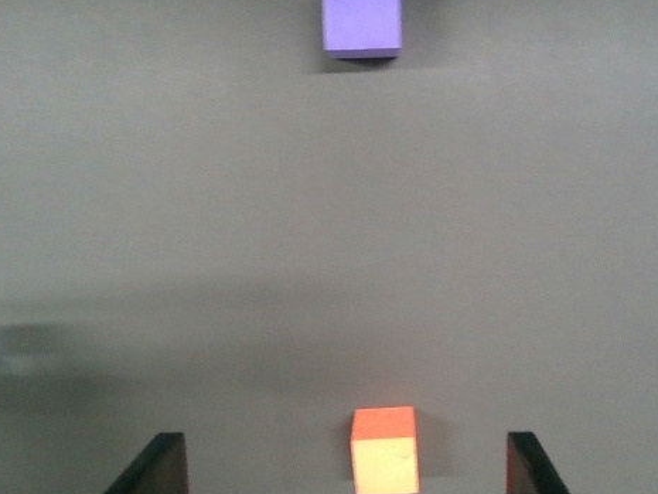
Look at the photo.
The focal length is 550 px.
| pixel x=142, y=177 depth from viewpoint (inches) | 21.8 |
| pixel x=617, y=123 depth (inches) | 19.4 |
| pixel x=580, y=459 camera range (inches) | 22.3 |
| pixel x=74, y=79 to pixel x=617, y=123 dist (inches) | 20.3 |
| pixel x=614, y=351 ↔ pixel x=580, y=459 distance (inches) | 5.0 |
